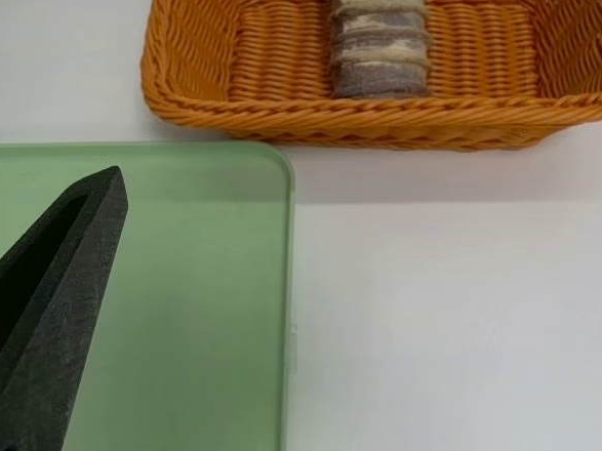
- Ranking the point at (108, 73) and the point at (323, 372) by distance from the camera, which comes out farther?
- the point at (108, 73)
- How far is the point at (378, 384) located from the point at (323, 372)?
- roughly 3.4 cm
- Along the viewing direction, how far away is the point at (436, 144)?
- roughly 45.4 cm
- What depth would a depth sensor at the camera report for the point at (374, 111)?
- roughly 37.9 cm
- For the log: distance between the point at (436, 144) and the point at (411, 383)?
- roughly 16.4 cm
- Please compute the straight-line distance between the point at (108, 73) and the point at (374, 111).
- roughly 24.3 cm
